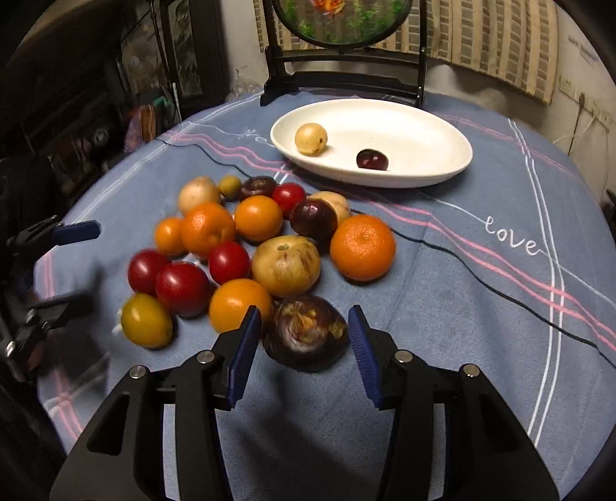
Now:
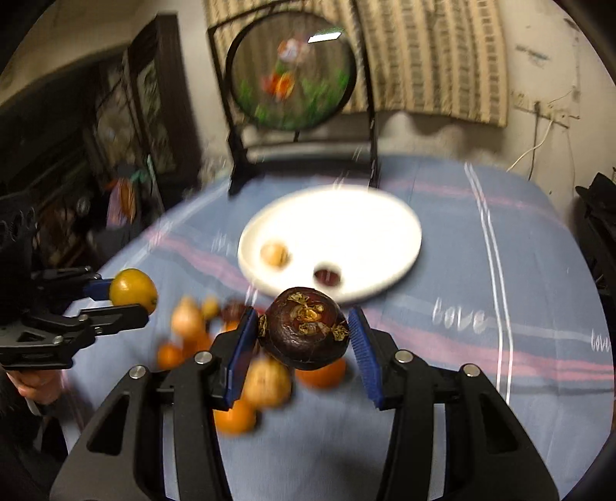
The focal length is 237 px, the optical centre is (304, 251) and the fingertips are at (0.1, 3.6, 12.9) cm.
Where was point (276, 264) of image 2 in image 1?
[312, 151]
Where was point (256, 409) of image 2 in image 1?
[270, 294]
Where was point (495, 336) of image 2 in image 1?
[546, 270]
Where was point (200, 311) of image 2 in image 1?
[216, 187]
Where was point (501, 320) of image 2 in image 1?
[551, 256]
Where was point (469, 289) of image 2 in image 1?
[518, 218]
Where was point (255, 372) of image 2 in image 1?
[272, 246]
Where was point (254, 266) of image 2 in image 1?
[288, 147]
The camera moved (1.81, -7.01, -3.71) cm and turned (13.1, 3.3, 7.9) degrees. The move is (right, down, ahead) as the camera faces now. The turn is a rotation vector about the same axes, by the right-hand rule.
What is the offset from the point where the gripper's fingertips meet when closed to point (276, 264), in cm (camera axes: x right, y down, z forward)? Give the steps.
Match in image 1: (312, 151)
Lens distortion: too large to triangulate
Depth by eye: about 30.4 cm
Right of the camera = (x - centre x) * depth / focal length = (276 - 304) * 30.4 / 237 = -3.6 cm
Down from the camera = (y - centre y) * depth / focal length = (264 - 251) * 30.4 / 237 = 1.7 cm
Offset = (right, down, depth) - fingertips = (-3.6, 1.7, 30.4) - (0.1, 3.6, 12.9) = (-3.7, -1.9, 17.5) cm
If I closed now, would that point be between the fingertips? no
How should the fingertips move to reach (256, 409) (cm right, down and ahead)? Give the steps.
Match in image 1: (270, 294)
Lens distortion: too large to triangulate
Depth by eye: about 16.8 cm
Right of the camera: about -4.2 cm
Down from the camera: about 13.5 cm
Offset = (right, down, depth) - fingertips = (-4.2, 13.5, 16.8) - (0.1, 3.6, 12.9) = (-4.3, 9.9, 3.9) cm
If I closed now, would that point be between the fingertips? no
